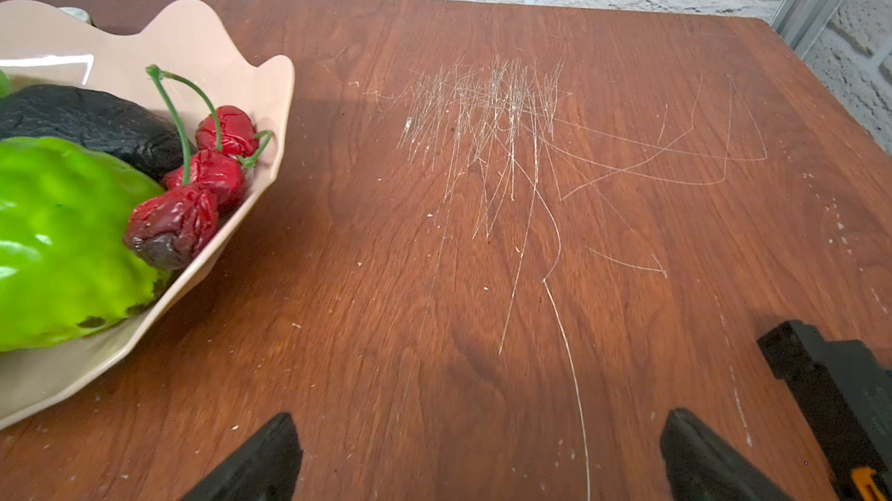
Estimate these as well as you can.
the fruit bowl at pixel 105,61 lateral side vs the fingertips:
left
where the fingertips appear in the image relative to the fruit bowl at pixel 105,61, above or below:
below
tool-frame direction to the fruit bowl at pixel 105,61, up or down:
up
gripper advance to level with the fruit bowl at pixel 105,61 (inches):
7.2
